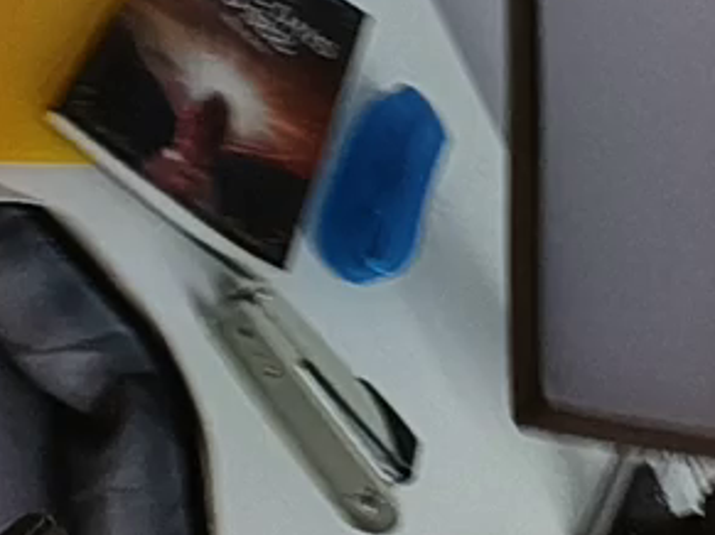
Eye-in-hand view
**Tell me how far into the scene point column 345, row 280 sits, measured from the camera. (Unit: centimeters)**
51.0 centimeters

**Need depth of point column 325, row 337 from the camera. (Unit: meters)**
0.488 meters

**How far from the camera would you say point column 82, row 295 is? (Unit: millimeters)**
292 millimeters

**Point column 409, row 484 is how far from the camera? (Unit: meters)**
0.507 meters

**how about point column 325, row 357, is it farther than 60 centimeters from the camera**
No

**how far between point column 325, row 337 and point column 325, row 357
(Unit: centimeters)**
4.1 centimeters

